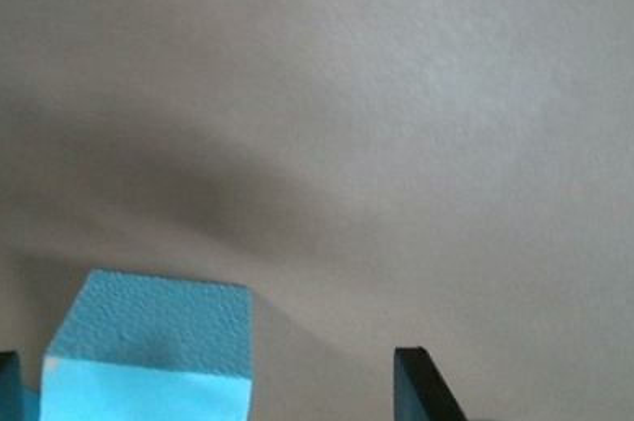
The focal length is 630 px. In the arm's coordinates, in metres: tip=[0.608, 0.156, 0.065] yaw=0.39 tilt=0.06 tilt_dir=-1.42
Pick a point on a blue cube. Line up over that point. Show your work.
Blue cube: at (151, 400)
Going straight down, the gripper lands at: (221, 258)
Gap right in the picture ~ -0.017 m
Gap up in the picture ~ -0.021 m
Picture right, in the arm's axes = (cos(yaw), sin(yaw)) = (cos(0.39), sin(0.39)) = (0.925, 0.380)
Picture up, in the arm's axes = (-sin(yaw), cos(yaw)) = (-0.380, 0.925)
Move = gap right * picture right + gap up * picture up = -0.017 * (0.925, 0.380) + (-0.021) * (-0.380, 0.925) = (-0.008, -0.026) m
Target = tip + move = (0.608, 0.156) + (-0.008, -0.026) = (0.600, 0.130) m
Distance to move = sqrt((-0.008)**2 + (-0.026)**2) = 0.027 m
Lined up before the move (within 0.02 m)? 0.027 >= 0.02, so no
